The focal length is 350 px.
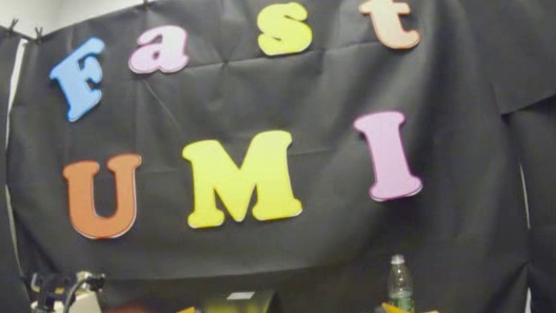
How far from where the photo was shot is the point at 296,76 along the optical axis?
1.137 meters

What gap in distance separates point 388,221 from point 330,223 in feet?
0.566

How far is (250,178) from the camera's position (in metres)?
1.043

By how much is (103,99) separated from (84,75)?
0.188 meters

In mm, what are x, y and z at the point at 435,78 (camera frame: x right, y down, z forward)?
(527, -307, 1028)

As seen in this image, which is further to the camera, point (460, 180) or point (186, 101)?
point (186, 101)

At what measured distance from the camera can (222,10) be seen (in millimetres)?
1251

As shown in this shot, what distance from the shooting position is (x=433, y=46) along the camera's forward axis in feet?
3.453

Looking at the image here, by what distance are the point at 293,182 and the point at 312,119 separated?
246 mm

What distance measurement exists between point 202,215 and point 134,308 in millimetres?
459

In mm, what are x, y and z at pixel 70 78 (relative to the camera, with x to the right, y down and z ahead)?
(-890, -396, 1218)

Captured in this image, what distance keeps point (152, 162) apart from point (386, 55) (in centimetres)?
91.2

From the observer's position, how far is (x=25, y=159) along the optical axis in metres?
1.109

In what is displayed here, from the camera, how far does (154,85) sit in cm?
117.5

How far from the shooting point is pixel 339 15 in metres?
1.203

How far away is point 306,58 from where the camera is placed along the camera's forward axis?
3.779ft

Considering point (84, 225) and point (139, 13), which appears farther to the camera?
point (139, 13)

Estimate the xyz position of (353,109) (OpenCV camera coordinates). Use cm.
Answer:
(24.3, -17.7, 107.2)

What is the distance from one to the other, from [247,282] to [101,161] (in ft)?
2.309

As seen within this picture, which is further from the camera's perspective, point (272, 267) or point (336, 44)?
point (336, 44)

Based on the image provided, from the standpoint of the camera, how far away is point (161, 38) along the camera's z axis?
1.234 metres
